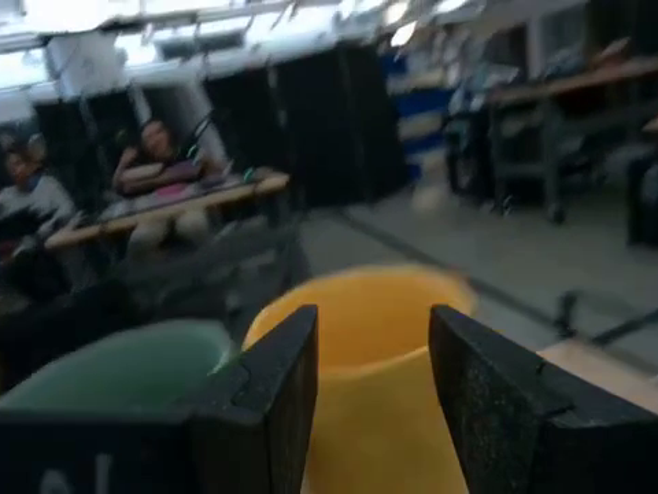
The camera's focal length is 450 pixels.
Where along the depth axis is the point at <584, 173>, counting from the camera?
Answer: 152.6 inches
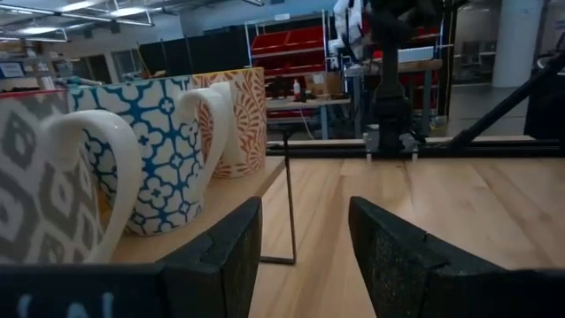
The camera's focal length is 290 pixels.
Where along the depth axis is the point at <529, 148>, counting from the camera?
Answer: 24.3 inches
